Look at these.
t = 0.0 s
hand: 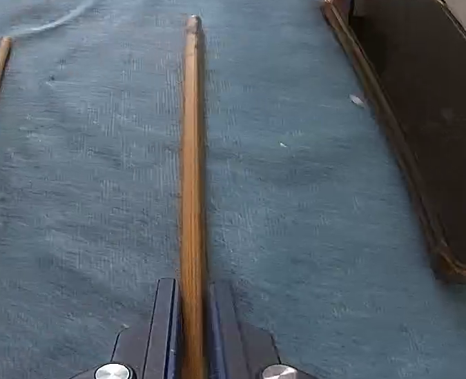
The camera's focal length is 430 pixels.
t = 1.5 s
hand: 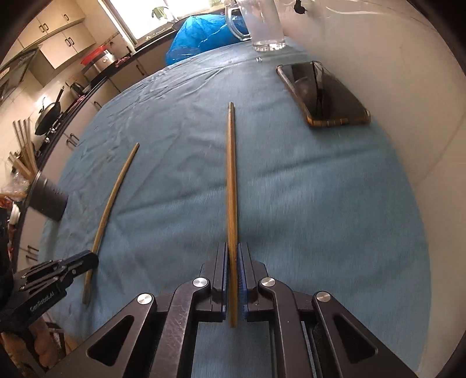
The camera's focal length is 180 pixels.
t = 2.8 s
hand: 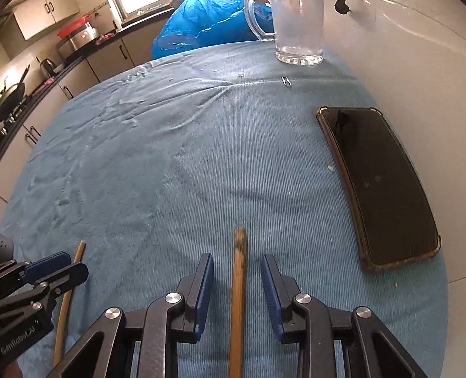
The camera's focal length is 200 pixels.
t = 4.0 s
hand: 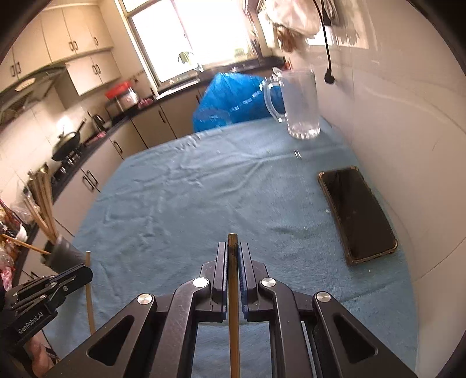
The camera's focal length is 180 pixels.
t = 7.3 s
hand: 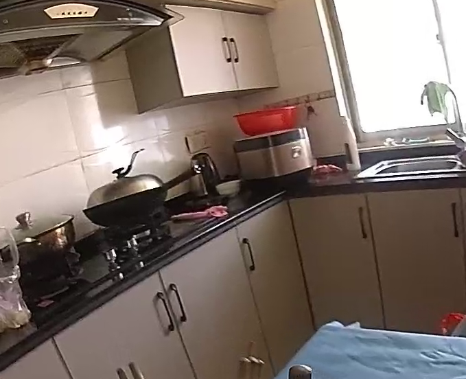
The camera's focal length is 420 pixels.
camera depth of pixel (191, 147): 2145 mm
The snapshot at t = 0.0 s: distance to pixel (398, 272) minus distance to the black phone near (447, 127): -25 mm
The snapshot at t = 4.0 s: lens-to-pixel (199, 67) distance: 1342 mm
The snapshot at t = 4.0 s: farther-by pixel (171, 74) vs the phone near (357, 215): 1402 mm
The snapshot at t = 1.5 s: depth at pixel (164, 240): 150 mm
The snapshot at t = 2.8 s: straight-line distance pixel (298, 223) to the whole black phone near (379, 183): 75 mm
